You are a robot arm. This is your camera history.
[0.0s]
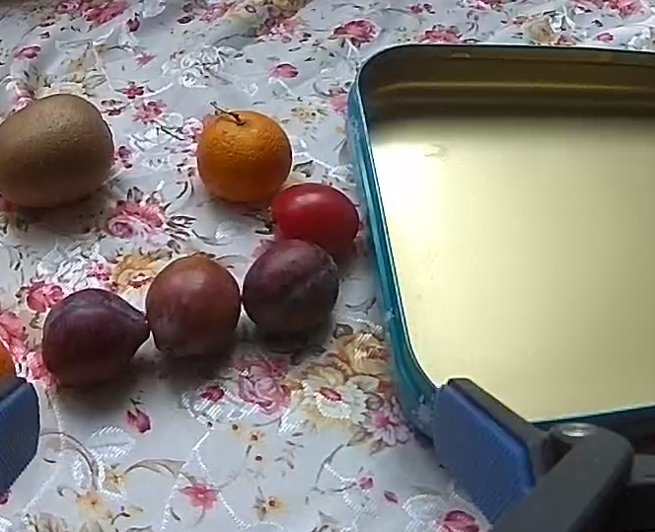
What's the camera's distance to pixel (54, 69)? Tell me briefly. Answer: About 15.4 inches.
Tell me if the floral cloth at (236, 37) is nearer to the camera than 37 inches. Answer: Yes.
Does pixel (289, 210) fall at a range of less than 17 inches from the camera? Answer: Yes.
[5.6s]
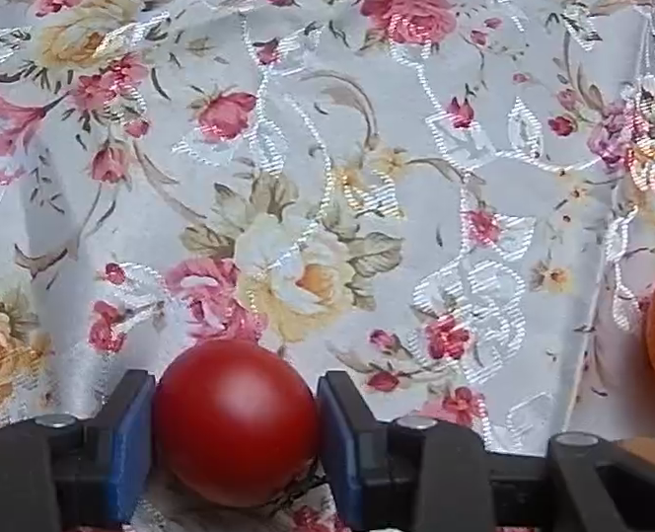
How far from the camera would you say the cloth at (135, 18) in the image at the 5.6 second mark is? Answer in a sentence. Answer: The depth is 7.5 inches.
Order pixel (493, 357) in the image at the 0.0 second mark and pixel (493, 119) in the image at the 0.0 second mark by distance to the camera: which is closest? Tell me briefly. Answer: pixel (493, 357) in the image at the 0.0 second mark
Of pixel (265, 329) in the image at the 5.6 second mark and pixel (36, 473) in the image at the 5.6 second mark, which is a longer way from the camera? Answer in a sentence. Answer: It would be pixel (265, 329) in the image at the 5.6 second mark.
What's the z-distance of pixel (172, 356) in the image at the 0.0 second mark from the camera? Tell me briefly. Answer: Estimated at 11.0 inches.
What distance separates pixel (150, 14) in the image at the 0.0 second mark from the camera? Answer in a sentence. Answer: Pixel (150, 14) in the image at the 0.0 second mark sits about 16.6 inches away.
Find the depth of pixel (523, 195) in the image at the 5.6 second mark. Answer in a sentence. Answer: The depth is 7.9 inches.
